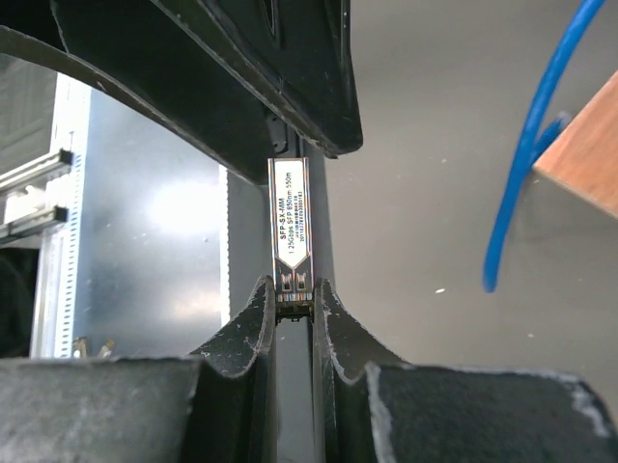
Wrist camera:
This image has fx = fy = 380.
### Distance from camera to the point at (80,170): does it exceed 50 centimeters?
yes

